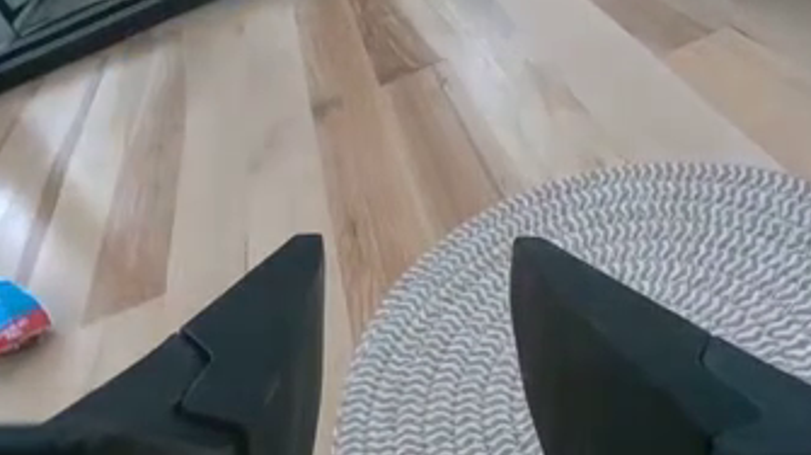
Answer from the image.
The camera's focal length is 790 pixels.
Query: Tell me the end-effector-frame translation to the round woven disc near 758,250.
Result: right by 12.3 centimeters, down by 6.9 centimeters, forward by 12.8 centimeters
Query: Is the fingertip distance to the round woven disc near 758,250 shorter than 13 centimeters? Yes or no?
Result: no
